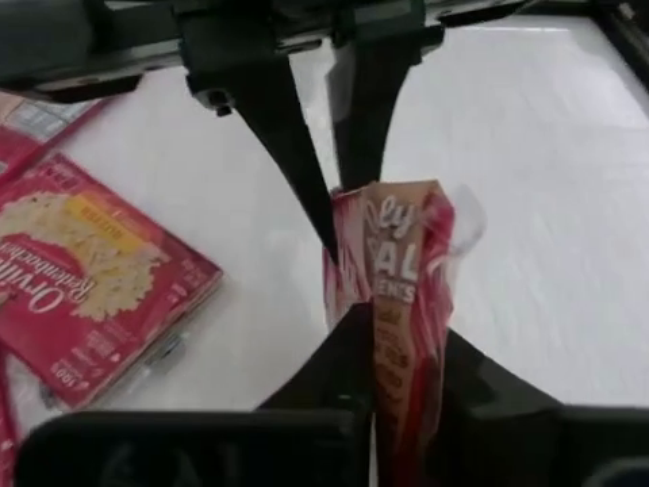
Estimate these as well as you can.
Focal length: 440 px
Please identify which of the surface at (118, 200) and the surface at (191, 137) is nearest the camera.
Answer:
The surface at (118, 200) is closest.
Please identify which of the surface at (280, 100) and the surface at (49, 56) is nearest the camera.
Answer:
The surface at (49, 56) is closest.
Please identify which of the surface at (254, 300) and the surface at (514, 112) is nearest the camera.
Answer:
The surface at (254, 300) is closest.
